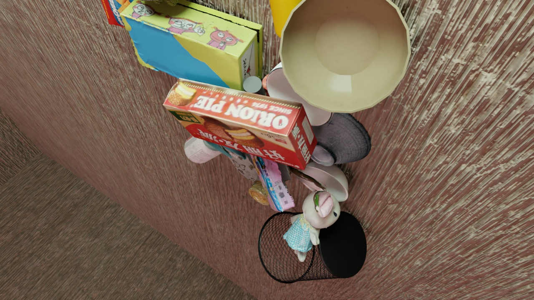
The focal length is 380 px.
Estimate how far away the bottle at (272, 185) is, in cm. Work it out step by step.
Edge pixels: (264, 159), (284, 210)
Actual size ≈ 12.2 cm
Size in the image = √((284 - 264)² + (210 - 159)²) = 55 px
Distance from the camera = focal length · actual size / size in the image = 380 · 12.2 / 55 = 84.3 cm
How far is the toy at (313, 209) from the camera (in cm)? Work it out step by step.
Edge pixels: (310, 176), (300, 262)
Actual size ≈ 17.2 cm
Size in the image = √((310 - 300)² + (262 - 176)²) = 87 px
Distance from the camera = focal length · actual size / size in the image = 380 · 17.2 / 87 = 75.1 cm
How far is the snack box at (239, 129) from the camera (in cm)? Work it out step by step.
Edge pixels: (164, 99), (316, 144)
Actual size ≈ 26.0 cm
Size in the image = √((316 - 164)² + (144 - 99)²) = 159 px
Distance from the camera = focal length · actual size / size in the image = 380 · 26.0 / 159 = 62.1 cm
